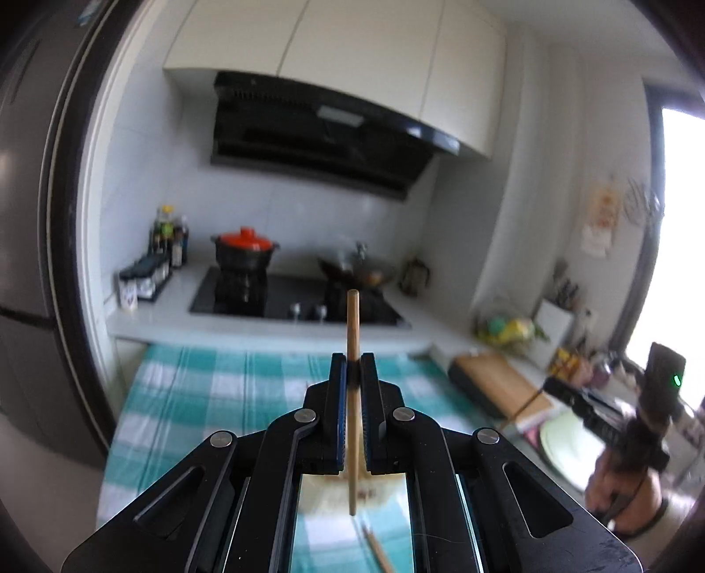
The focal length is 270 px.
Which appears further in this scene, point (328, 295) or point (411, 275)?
point (411, 275)

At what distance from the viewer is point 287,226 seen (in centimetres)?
116.5

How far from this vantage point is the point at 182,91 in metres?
0.69

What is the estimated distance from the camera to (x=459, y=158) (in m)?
1.12

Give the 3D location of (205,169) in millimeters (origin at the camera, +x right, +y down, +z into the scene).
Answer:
(-608, -513, 947)

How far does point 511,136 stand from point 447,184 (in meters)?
0.43

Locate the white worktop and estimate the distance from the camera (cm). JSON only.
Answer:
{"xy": [149, 318], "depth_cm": 59.7}

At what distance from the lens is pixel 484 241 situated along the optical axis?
0.98 meters

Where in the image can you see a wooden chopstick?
(352, 374)

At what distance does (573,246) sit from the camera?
0.87m

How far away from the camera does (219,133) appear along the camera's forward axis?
31.08 inches

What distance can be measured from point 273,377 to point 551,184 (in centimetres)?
122.6

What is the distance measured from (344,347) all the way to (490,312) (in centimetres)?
60.6

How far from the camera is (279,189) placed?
1092 mm

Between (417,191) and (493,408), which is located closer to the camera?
(493,408)

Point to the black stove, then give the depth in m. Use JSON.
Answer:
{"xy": [272, 300], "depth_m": 0.909}

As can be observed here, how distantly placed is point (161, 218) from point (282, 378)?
799 mm

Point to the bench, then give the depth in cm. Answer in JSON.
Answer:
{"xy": [211, 396], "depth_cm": 50.6}

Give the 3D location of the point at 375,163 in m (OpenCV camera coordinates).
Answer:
(0.105, -0.529, 1.031)

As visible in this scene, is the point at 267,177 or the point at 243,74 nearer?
the point at 243,74

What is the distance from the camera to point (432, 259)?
50.54 inches
